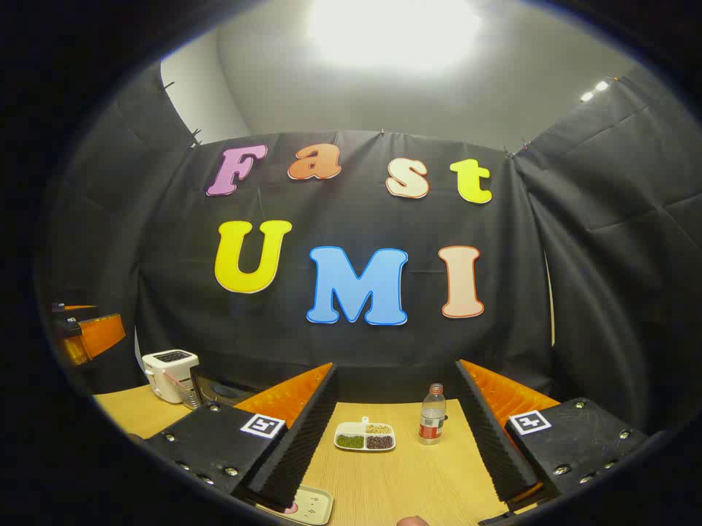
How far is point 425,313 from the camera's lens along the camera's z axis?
2.448 feet

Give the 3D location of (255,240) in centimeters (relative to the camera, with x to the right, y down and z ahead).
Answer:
(-37.8, -9.9, 86.8)

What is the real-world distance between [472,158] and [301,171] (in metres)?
0.844

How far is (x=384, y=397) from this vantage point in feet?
2.209

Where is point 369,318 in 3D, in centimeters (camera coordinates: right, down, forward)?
(5.8, 20.5, 75.0)

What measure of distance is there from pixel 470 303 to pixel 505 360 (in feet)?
0.993

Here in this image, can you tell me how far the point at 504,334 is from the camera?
700 millimetres

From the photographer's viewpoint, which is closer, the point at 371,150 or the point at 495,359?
the point at 495,359

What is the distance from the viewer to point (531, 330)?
0.661 meters

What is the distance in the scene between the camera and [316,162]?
98.5 centimetres

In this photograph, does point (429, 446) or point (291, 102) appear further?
point (291, 102)

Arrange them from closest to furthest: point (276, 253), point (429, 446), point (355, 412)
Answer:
point (429, 446) < point (355, 412) < point (276, 253)

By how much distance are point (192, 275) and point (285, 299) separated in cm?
46.4

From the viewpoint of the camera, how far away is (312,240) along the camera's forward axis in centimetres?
85.4

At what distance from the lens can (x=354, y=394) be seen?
2.243 ft

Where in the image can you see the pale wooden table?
(406, 482)

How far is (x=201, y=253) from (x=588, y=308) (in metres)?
1.507

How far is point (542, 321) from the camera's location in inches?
25.72
